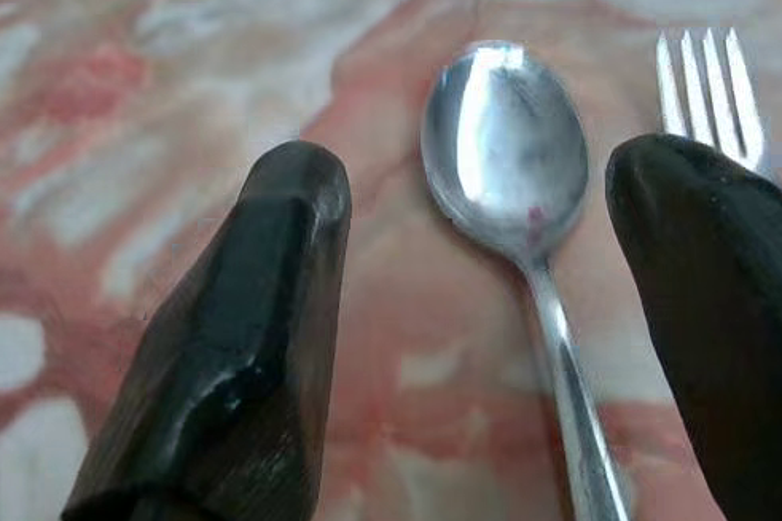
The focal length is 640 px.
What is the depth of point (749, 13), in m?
0.211
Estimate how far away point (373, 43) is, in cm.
22.7
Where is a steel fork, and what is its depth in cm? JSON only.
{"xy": [722, 93], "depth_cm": 18.2}
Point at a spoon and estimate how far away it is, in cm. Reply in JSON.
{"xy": [505, 160], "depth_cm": 15.6}
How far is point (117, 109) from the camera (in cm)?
22.0
